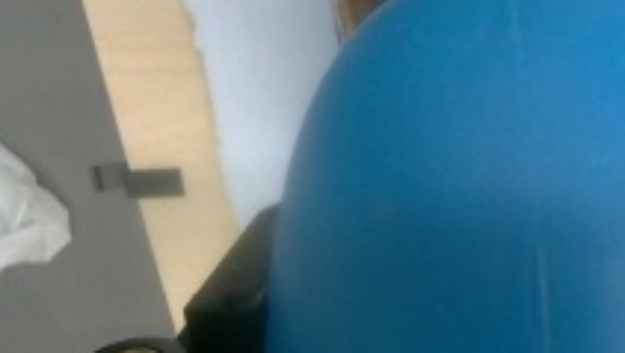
**Question:** Let me know the depth of pixel (39, 292). Report lengths in millimetres. Just the number.
**Answer:** 1360

**Question:** Please report the distance between the lens and pixel (300, 280). Report lengths in millimetres. Just the number.
**Answer:** 73

**Question:** What's the depth to pixel (499, 203) (millimetres)? Just the number.
**Answer:** 64

**Question:** Where along the depth axis is pixel (413, 342), counting from the camera (millimetres)? Just the number.
**Answer:** 62

